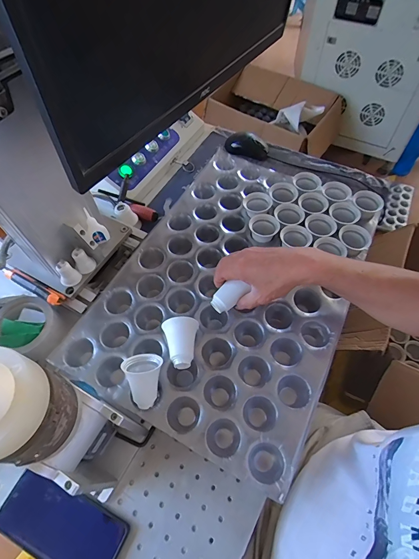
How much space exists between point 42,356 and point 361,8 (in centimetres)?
192.4

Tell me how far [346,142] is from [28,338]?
6.732 feet

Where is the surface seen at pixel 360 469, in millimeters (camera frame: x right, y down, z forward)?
(177, 223, 369)

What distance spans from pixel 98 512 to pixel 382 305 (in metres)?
0.464

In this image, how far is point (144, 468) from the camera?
43.6 cm

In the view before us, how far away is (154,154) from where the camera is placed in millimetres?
728

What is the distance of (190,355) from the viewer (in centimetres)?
43.8

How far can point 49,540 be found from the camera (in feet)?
1.281

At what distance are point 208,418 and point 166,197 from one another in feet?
1.578

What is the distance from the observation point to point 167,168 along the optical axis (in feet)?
2.487

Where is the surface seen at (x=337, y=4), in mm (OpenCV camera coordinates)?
(580, -1251, 1429)

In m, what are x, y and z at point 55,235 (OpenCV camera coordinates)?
(-0.242, -0.069, 0.494)

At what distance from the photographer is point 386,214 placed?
1758mm

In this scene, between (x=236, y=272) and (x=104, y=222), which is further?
(x=104, y=222)

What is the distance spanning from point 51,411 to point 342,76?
6.729 feet

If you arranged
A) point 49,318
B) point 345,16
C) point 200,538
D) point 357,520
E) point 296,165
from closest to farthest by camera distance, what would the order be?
point 357,520
point 200,538
point 49,318
point 296,165
point 345,16

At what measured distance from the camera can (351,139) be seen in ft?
6.298

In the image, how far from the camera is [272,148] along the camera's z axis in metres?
0.781

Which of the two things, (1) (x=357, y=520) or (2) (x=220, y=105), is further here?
(2) (x=220, y=105)

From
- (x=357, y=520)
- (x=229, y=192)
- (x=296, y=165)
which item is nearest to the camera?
(x=357, y=520)

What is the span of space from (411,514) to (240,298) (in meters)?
0.294

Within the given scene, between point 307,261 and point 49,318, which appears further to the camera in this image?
point 49,318

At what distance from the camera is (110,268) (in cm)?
59.8
